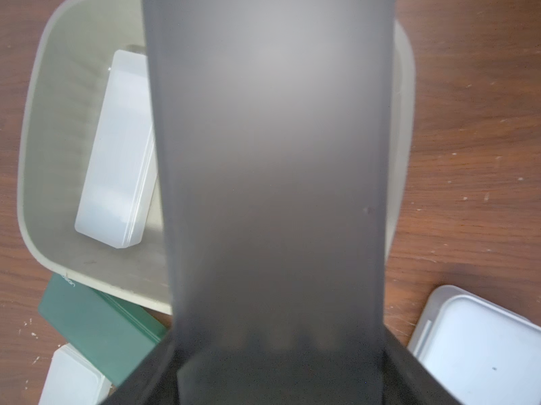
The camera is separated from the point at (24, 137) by two hundred twenty-three millimetres.
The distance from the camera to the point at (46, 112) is two hundred thirty millimetres.
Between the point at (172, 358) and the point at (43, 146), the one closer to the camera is the point at (172, 358).
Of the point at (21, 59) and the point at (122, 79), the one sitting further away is the point at (21, 59).
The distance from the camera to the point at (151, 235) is two hundred fifty-six millimetres.
